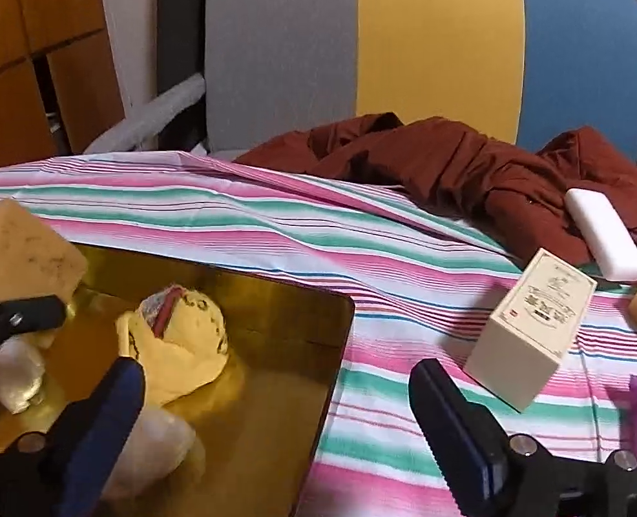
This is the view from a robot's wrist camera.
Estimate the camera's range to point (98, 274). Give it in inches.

10.7 inches

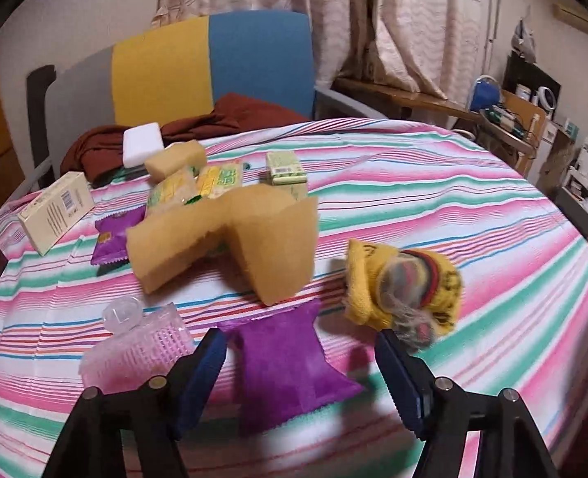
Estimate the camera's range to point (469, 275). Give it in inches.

6.6 inches

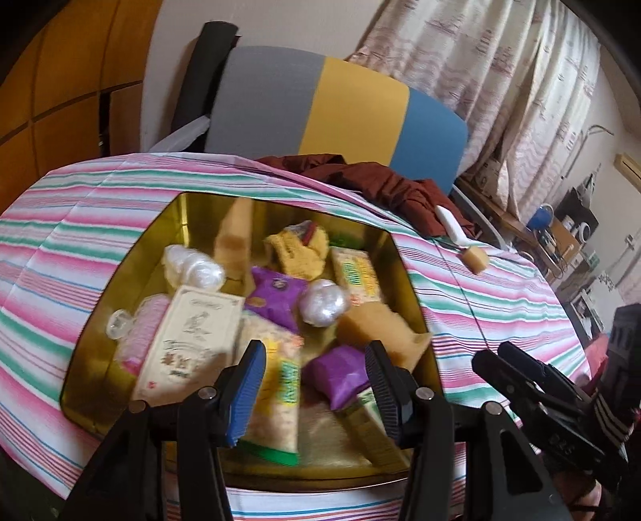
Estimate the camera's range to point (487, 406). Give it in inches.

2.4 inches

